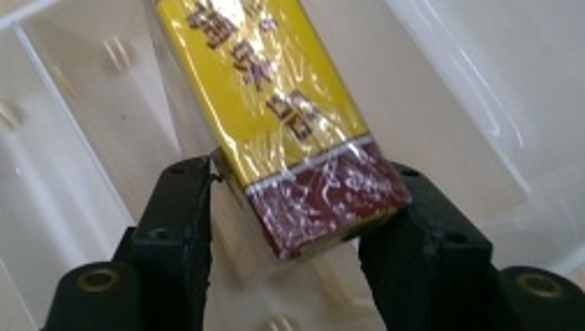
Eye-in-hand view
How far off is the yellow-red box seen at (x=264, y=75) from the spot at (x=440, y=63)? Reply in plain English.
In the real scene, the spot at (x=440, y=63) and the yellow-red box seen at (x=264, y=75) are separated by 16.2 centimetres, point to point.
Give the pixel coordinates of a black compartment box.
I don't see the black compartment box anywhere in the frame.
